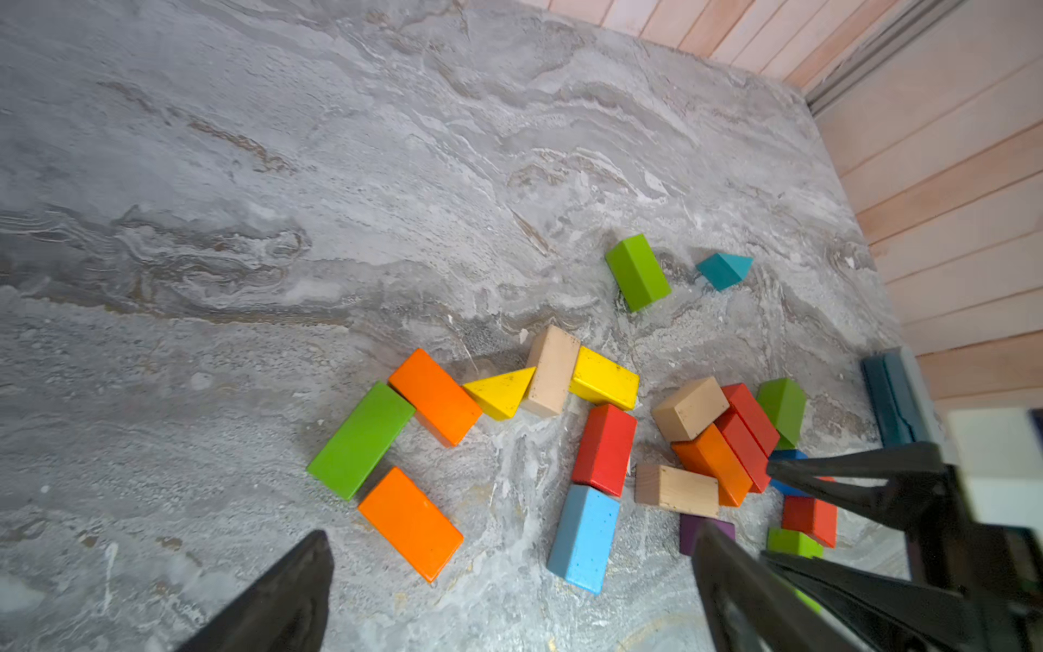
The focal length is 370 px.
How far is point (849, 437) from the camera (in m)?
0.417
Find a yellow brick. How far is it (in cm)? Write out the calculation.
Pixel: (603, 383)
Edge pixels: (574, 368), (636, 399)
Span in the image = √((636 - 574)² + (399 - 368)²) = 69 px
Physical span ≈ 5.7 cm
Distance from the camera = focal length × physical span / span in the image = 370 × 5.7 / 69 = 30.6 cm
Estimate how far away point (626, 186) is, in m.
0.393
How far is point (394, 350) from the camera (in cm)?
26.1
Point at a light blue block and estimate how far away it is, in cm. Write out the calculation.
Pixel: (577, 562)
Edge pixels: (557, 530), (611, 546)
Span in the image = √((611 - 557)² + (546 - 530)²) = 56 px
Physical span ≈ 3.7 cm
Distance from the camera = focal length × physical span / span in the image = 370 × 3.7 / 56 = 24.4 cm
